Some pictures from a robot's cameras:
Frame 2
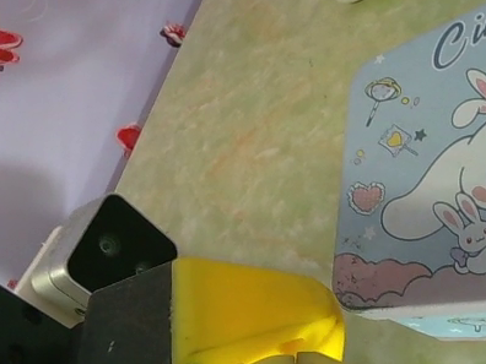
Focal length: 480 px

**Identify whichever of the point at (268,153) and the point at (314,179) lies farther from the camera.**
point at (268,153)

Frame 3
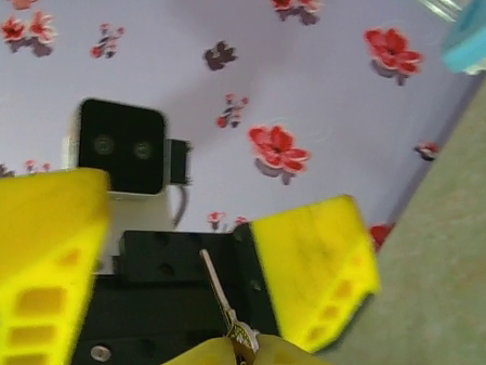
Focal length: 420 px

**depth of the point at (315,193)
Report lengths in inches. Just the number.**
29.6

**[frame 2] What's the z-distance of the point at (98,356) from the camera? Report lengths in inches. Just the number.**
4.6

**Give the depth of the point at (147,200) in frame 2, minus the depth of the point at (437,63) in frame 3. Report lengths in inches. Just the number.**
-8.8

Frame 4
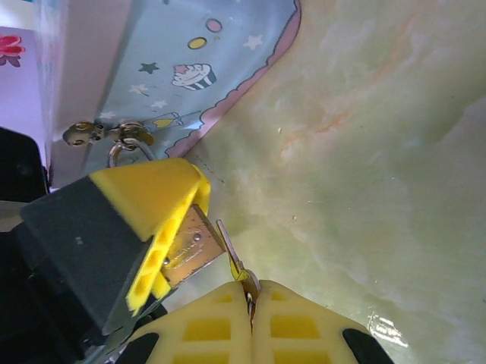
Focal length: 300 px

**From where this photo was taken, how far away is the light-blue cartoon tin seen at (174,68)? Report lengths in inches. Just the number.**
4.2

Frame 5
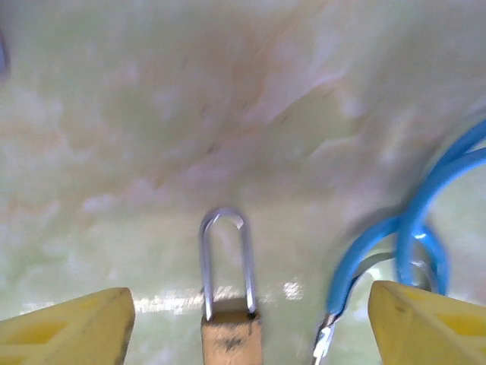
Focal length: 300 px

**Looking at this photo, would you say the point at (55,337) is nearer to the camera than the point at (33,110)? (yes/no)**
Yes.

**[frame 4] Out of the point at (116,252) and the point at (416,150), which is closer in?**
point at (416,150)

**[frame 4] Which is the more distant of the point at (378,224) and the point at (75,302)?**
point at (75,302)

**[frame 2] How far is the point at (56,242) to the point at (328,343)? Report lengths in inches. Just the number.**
4.7

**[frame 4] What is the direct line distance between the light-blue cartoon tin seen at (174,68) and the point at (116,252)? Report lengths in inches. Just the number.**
2.8

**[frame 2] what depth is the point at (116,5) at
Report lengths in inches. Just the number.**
27.9

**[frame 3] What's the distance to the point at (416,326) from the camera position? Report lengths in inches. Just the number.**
19.0

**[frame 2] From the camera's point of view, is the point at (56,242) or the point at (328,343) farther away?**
point at (56,242)

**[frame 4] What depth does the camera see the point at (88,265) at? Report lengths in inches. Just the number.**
4.2

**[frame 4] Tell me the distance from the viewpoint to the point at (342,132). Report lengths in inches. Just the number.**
3.8

